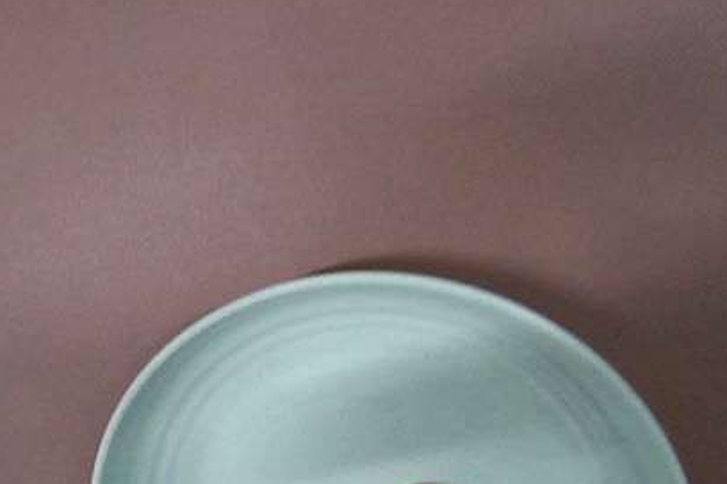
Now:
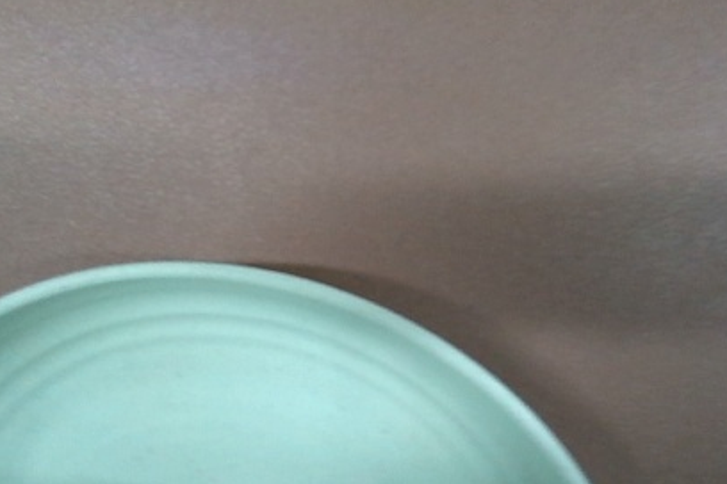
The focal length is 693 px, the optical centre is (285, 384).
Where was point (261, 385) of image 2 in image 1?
[330, 358]
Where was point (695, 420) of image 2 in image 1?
[645, 255]
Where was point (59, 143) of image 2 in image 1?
[143, 258]
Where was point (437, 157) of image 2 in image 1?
[380, 160]
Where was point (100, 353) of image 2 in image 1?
[220, 380]
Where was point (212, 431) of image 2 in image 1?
[312, 402]
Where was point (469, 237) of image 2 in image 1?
[425, 201]
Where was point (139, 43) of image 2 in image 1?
[167, 176]
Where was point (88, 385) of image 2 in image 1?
[220, 405]
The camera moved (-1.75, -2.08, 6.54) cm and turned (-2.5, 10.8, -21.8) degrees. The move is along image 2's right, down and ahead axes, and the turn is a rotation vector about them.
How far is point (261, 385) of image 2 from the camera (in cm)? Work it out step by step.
Match in image 1: (330, 358)
Lens distortion: small
With the camera's turn undone = (330, 358) rotated by (2.5, -10.8, 21.8) degrees = (214, 322)
Shift in y = 322 - 385 = -63 px
Pixels from centre = 322 - 384 = -62 px
Depth = (focal length * move down - pixels from centre * move ahead) / shift = (693 * (-2.08) - (-62) * 6.54) / (-63) = (-1441.44 - (-405.48)) / (-63) = -1035.96 / (-63) = 16.4 cm
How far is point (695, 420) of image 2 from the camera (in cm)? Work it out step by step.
Match in image 1: (645, 255)
Lens distortion: small
With the camera's turn undone = (645, 255) rotated by (2.5, -10.8, 21.8) degrees = (521, 345)
Shift in x = 521 - 695 = -174 px
Pixels from centre = 521 - 285 = 236 px
Depth = (focal length * move right - pixels from centre * move ahead) / shift = (693 * (-1.75) - 236 * 6.54) / (-174) = (-1212.75 - 1543.44) / (-174) = -2756.19 / (-174) = 15.8 cm
